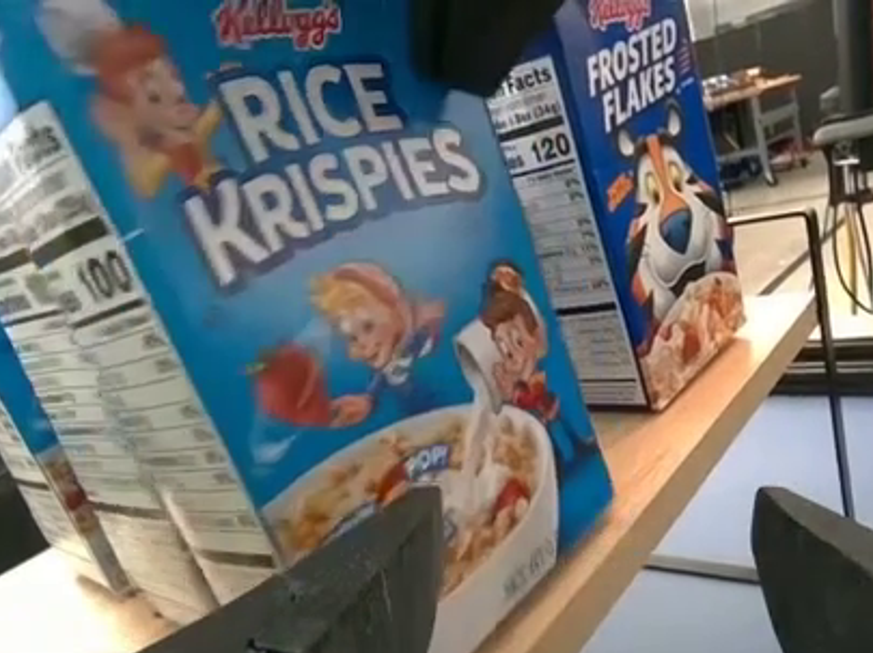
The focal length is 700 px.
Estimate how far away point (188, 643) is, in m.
0.061
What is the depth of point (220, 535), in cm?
10.3
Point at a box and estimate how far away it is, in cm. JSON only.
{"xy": [251, 186], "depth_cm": 9.6}
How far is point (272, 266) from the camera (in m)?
0.097
